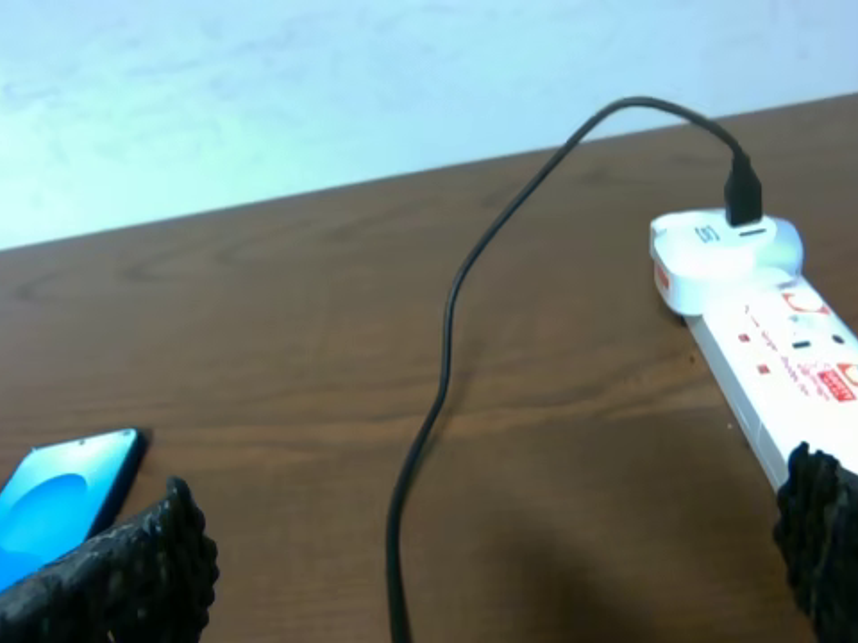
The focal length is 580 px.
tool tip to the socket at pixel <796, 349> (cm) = 23
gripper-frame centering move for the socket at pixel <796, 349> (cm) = right 15, then down 5
